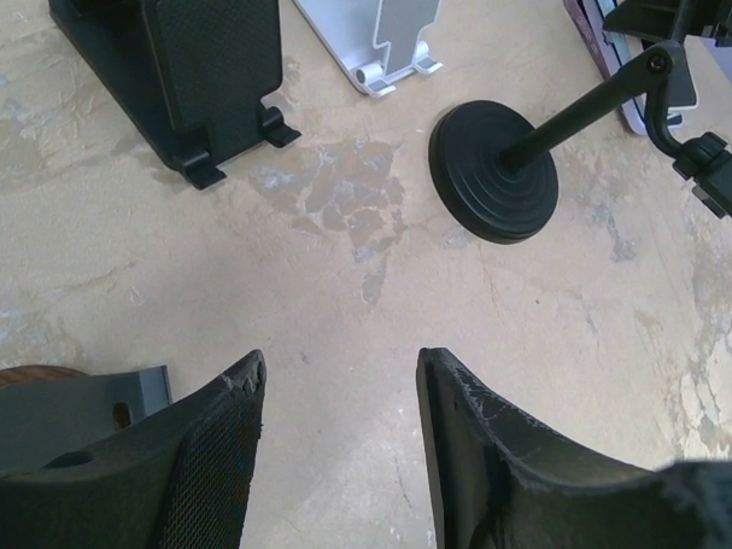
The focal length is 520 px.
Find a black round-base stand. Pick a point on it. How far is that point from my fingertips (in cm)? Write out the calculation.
Where the fingertips would meet: pixel (351, 360), depth ≈ 14.8 cm
Black round-base stand: pixel (497, 198), depth ≈ 36.8 cm
Ahead = object depth − fingertip depth = 36.8 − 14.8 = 22.0 cm
Right of the fingertips ≈ 9.2 cm
Down from the fingertips ≈ -7.8 cm
Total distance = √(ahead² + right² + down²) = √(22.0² + 9.2² + (-7.8)²) = 25.1 cm
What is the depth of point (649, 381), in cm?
41.8
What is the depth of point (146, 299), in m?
0.263
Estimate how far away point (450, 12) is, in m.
0.425
